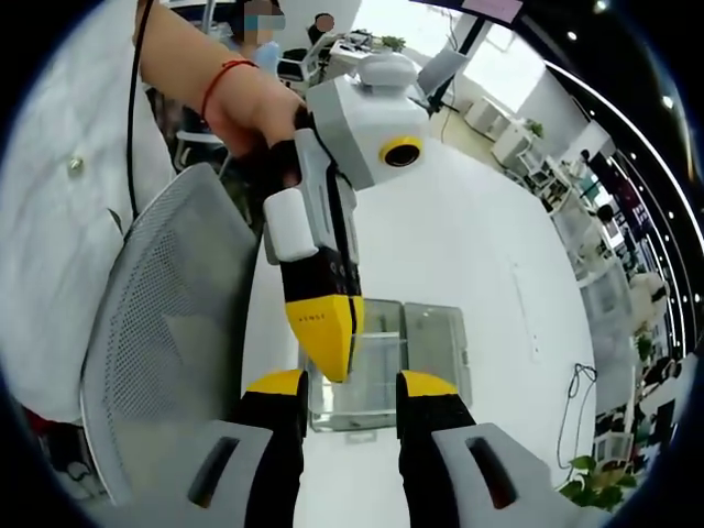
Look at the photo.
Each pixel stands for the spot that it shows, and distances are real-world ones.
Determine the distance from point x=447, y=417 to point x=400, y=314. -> Straight line: 23 centimetres.
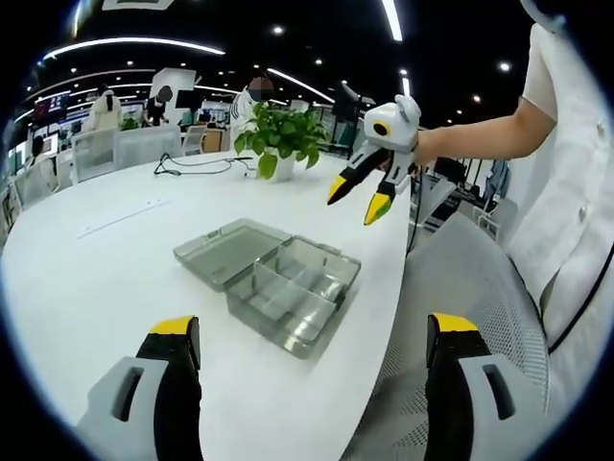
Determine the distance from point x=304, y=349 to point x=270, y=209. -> Straight line: 37 centimetres.
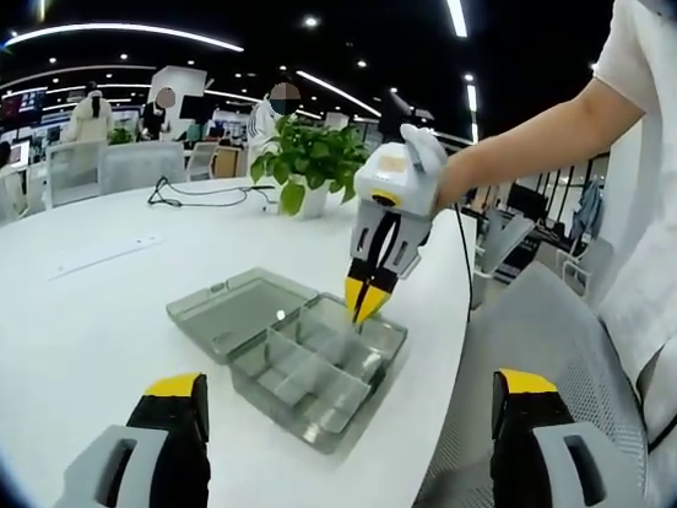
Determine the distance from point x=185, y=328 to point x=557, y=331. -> Straight line: 40 centimetres.
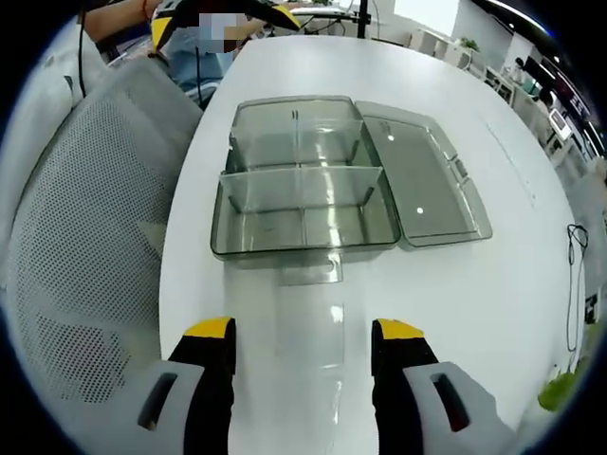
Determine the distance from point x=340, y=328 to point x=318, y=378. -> Straight line: 4 centimetres.
